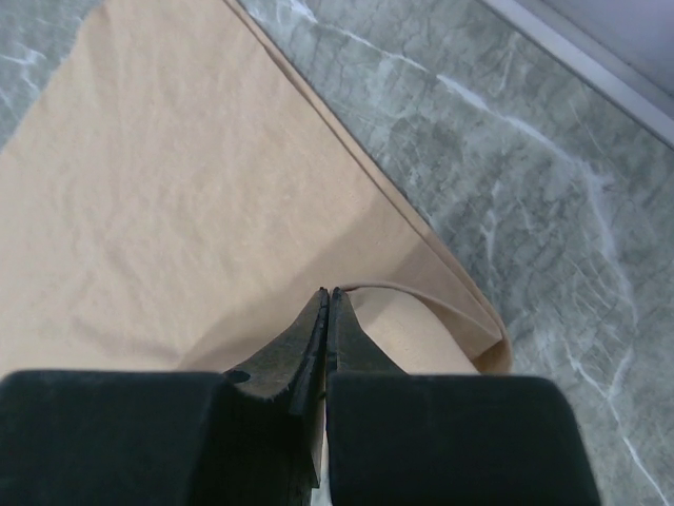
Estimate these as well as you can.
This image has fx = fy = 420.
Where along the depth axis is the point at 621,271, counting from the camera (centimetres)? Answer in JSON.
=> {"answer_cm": 20.6}
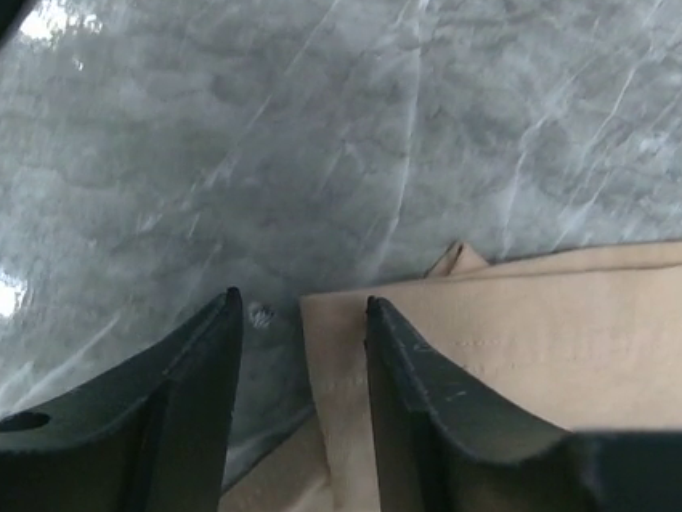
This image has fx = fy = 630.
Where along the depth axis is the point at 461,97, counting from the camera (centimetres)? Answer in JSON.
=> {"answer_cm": 15.6}
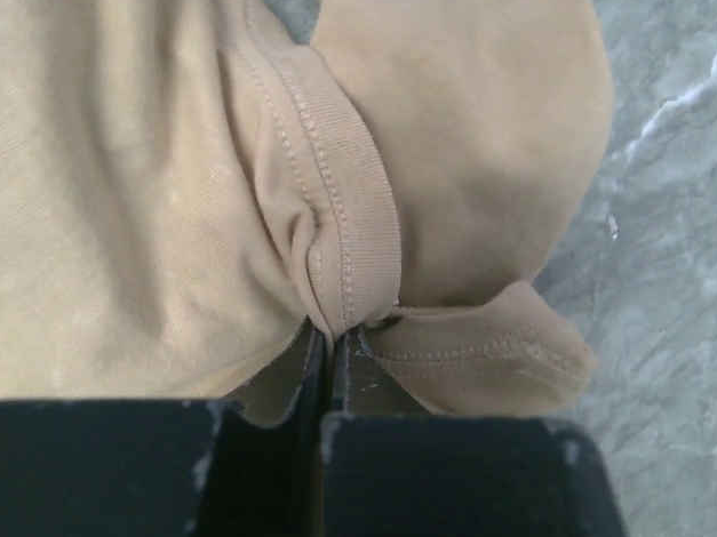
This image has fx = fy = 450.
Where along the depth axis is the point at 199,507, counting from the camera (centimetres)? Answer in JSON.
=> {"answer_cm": 3.1}
